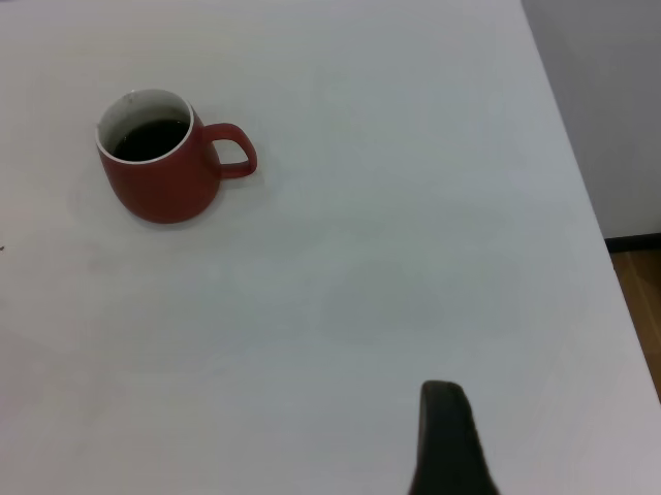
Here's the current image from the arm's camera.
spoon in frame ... No.
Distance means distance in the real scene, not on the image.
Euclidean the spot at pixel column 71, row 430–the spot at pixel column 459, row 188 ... 376 mm.
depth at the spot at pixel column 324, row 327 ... 505 mm.
